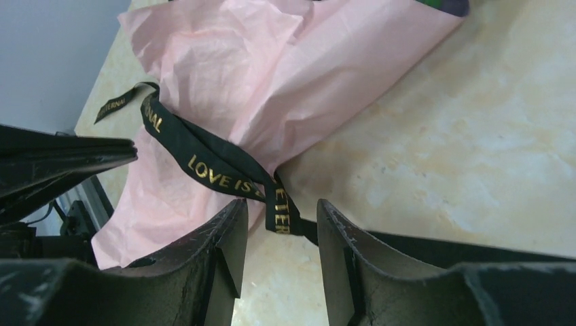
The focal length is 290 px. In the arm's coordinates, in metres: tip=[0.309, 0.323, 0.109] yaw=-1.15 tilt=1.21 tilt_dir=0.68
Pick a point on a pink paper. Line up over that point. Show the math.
Pink paper: at (269, 67)
Going straight down, the gripper lands at: (349, 218)
Gap right in the picture: about -0.019 m
Gap up in the picture: about 0.093 m
Picture right, in the arm's axes = (cos(yaw), sin(yaw)) = (cos(-1.15), sin(-1.15)) = (0.408, -0.913)
Picture up, in the arm's axes = (-sin(yaw), cos(yaw)) = (0.913, 0.408)
Move = gap right * picture right + gap up * picture up = -0.019 * (0.408, -0.913) + 0.093 * (0.913, 0.408) = (0.077, 0.055) m
Target = tip + move = (0.309, 0.323) + (0.077, 0.055) = (0.386, 0.378) m
Length of the move = sqrt(0.077^2 + 0.055^2) = 0.095 m
Lined up already (within 0.02 m)? 0.095 >= 0.02, so no
